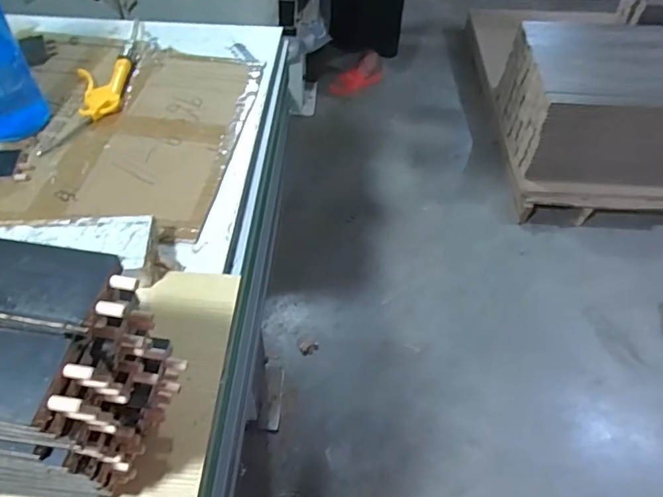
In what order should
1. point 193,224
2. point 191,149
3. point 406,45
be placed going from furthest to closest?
point 406,45
point 191,149
point 193,224

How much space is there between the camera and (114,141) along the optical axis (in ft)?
2.444

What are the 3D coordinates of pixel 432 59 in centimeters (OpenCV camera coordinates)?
(45.4, -85.5, 239.8)

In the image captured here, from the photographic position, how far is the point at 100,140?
0.740m

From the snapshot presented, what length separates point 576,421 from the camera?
4.542ft

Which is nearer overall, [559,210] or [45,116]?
[45,116]

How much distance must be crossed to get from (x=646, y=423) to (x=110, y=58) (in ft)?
4.983

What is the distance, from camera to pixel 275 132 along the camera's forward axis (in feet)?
2.858

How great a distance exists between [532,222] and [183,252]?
147.9 cm

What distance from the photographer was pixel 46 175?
2.312ft

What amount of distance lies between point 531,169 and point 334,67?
892 mm

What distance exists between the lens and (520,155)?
5.900 ft

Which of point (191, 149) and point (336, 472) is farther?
point (336, 472)

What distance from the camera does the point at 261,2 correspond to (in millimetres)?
1808

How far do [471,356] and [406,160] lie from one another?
86.0cm

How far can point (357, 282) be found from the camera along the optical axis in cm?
163.5

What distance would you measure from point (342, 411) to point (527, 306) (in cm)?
65.3

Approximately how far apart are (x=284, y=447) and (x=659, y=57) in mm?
1851

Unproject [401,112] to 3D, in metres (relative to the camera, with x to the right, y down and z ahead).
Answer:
(0.289, -0.562, 2.187)

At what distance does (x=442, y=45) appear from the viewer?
8.042ft

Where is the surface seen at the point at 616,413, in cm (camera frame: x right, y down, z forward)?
(75.1, 43.5, 140.6)

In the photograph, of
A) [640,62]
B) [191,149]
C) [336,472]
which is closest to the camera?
[191,149]

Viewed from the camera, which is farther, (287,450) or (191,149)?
(287,450)
